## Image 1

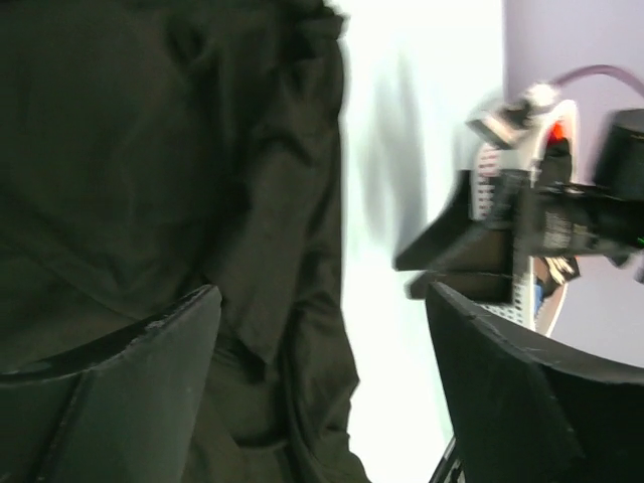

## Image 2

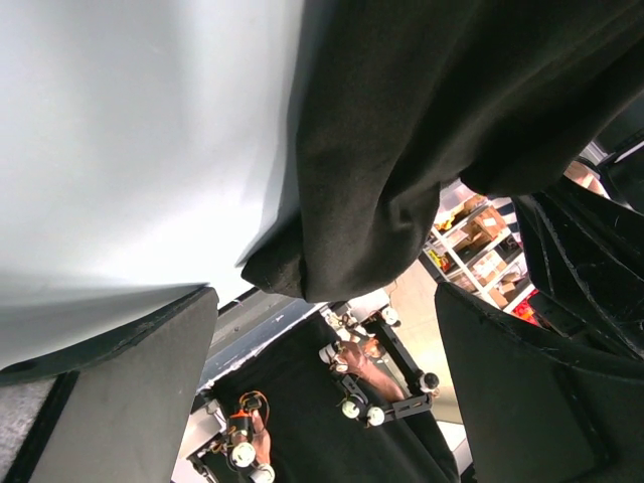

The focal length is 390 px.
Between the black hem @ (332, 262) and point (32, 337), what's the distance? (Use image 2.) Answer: roughly 4 inches
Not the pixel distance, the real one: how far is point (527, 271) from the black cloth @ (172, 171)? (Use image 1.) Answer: roughly 10 inches
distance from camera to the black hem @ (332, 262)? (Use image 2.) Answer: roughly 6 inches
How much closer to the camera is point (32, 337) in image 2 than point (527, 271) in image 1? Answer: 8 inches
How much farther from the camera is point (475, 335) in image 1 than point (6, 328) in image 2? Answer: 1 inch
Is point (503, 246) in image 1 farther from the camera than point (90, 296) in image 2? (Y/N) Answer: Y
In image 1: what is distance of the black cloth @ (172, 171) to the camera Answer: roughly 8 inches
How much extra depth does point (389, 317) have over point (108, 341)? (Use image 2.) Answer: roughly 41 inches
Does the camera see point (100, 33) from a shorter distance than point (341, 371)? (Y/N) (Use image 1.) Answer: Y
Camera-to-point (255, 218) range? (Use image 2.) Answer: roughly 5 inches
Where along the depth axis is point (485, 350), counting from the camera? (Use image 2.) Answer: roughly 4 inches
